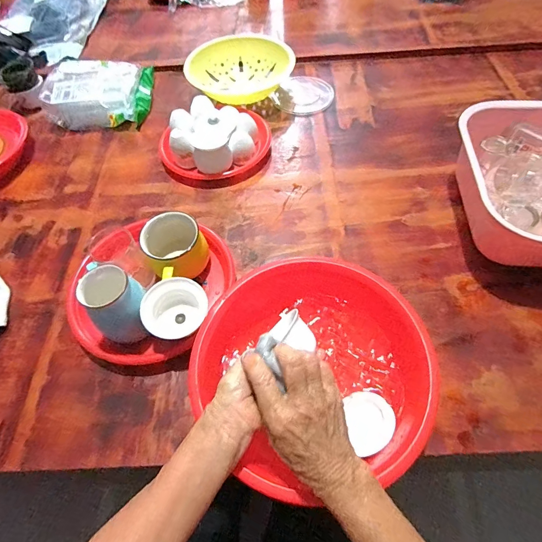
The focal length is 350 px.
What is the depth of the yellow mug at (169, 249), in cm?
55.2
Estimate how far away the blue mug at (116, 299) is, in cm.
48.3
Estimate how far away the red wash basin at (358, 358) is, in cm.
43.5
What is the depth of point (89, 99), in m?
0.78
